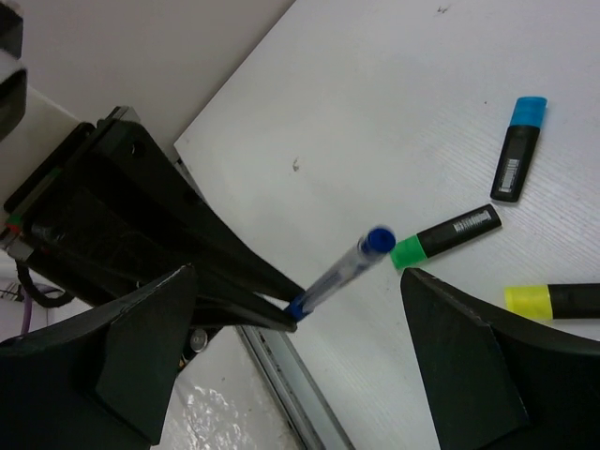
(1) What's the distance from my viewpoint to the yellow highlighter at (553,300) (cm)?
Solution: Approximately 28.3 cm.
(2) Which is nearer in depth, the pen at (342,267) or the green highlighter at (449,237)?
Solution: The pen, by the look of it.
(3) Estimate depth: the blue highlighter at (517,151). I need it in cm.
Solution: 33.9 cm or so.
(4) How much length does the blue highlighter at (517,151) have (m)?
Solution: It measures roughly 0.107 m.
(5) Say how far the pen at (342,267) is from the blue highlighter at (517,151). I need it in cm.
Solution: Straight line: 29.4 cm.
